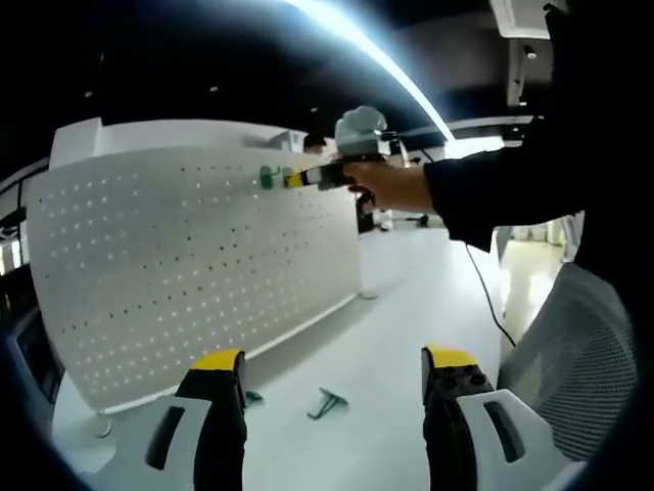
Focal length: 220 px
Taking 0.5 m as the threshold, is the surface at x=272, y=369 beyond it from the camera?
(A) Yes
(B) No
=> (B) No
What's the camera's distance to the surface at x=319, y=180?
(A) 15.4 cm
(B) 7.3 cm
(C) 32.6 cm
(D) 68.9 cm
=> (C) 32.6 cm
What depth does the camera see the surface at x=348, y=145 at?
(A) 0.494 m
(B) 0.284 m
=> (B) 0.284 m
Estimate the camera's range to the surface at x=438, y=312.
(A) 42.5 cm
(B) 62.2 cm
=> (A) 42.5 cm
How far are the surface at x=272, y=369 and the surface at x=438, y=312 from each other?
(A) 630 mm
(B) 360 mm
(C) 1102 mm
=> (B) 360 mm
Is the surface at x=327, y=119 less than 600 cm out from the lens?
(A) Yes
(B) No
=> (A) Yes
